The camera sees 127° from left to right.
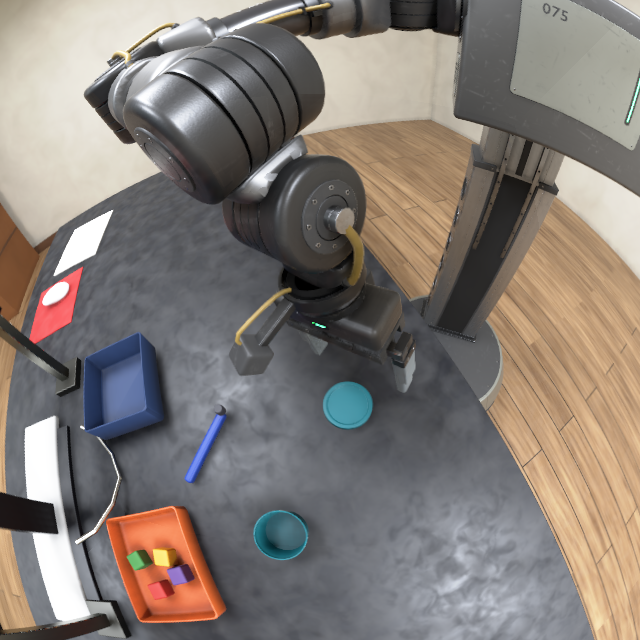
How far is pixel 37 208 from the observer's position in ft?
6.124

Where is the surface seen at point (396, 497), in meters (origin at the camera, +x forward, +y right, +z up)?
(0.320, 0.101, -0.233)

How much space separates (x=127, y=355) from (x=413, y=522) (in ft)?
1.791

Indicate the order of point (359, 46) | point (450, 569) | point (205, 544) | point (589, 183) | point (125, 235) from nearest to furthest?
point (450, 569) < point (205, 544) < point (125, 235) < point (589, 183) < point (359, 46)

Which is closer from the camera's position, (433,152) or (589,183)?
(589,183)

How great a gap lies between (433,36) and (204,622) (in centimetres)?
454.3

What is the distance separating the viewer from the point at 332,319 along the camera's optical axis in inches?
8.62

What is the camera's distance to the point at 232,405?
1.341 ft

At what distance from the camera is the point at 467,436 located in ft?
1.163

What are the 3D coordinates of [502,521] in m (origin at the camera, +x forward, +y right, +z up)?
(0.275, 0.255, -0.281)

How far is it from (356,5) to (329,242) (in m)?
0.330

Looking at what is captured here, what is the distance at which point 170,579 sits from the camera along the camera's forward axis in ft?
0.823

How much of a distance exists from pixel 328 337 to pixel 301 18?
0.365 m

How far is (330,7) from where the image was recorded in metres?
0.182

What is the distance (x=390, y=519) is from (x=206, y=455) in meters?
0.268

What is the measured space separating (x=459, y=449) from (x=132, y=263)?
0.802 m

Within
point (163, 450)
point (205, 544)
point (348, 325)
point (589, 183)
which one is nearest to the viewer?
point (348, 325)

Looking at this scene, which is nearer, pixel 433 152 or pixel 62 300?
pixel 62 300

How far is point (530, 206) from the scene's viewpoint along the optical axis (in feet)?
1.647

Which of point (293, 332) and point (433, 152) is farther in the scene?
point (433, 152)

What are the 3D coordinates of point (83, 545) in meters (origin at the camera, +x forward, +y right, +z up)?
(0.255, -0.396, -0.377)

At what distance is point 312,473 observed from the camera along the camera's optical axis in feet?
1.141

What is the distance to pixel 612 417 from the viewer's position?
900 millimetres
